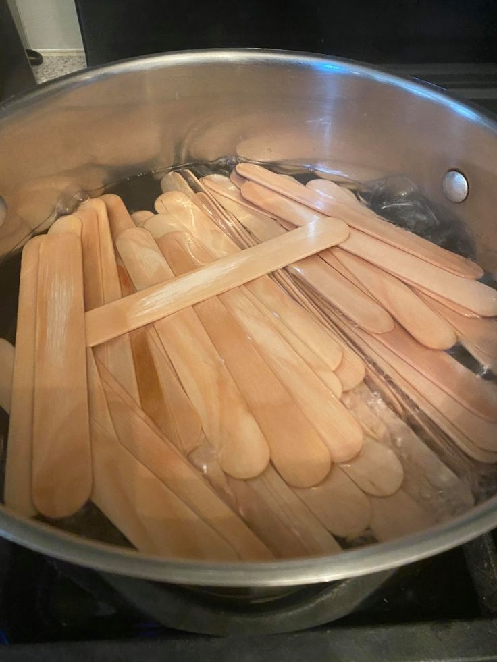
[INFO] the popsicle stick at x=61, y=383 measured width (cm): 1.9
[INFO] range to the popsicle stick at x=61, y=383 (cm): 32.5
